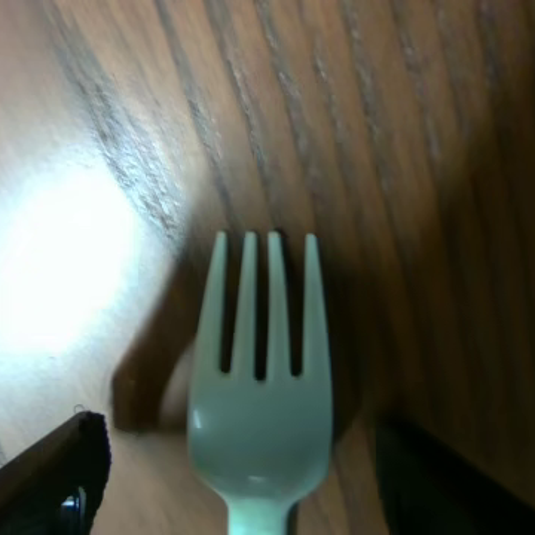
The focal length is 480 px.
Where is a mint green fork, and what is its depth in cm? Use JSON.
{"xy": [257, 421], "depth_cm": 8.3}
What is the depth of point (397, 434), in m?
0.08
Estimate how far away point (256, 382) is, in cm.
8.3
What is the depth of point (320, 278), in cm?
8.4
